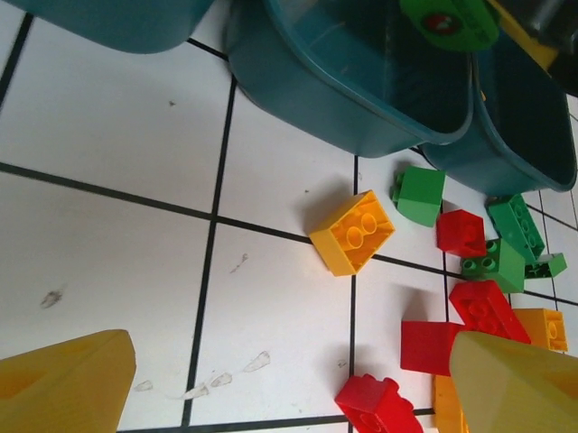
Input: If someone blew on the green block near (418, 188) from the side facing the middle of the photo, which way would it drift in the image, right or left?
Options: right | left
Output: right
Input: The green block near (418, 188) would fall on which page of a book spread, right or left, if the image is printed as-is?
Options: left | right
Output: right
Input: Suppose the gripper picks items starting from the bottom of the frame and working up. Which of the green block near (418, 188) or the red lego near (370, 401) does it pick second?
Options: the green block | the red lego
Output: the green block
